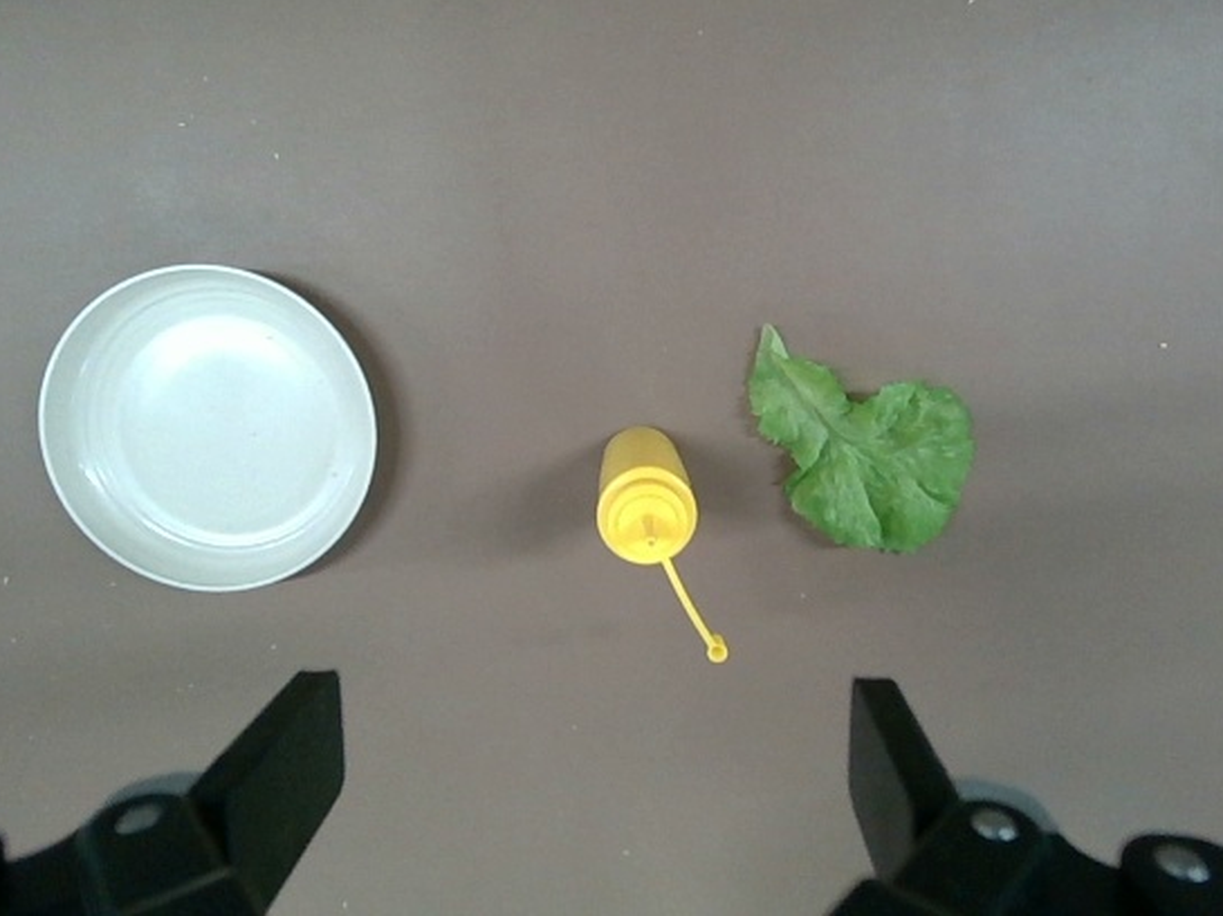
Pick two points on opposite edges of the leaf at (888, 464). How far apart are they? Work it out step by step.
Real size: about 14.0 cm
Edge pixels: (757, 418), (961, 490)
Size in pixels = sqrt((961 - 757)^2 + (490 - 418)^2) = 216 px
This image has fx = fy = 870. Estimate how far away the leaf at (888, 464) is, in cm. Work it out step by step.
Depth = focal length * real size / size in pixels = 870 * 14.0 / 216 = 56.4 cm
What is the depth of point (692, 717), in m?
0.574
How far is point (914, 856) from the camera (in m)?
0.101
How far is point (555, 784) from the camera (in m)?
0.576
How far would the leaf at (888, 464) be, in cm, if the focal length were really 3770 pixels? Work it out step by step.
Depth = focal length * real size / size in pixels = 3770 * 14.0 / 216 = 244.4 cm
